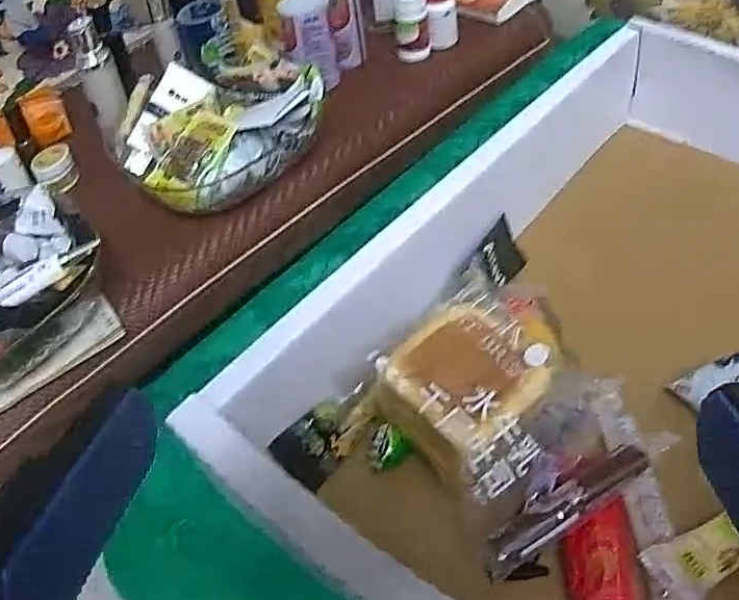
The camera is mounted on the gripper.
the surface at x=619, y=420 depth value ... 34.6 cm
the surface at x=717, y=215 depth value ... 45.6 cm
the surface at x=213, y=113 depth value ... 66.0 cm
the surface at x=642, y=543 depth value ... 29.7 cm
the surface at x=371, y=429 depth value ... 37.2 cm
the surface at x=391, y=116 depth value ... 74.4 cm
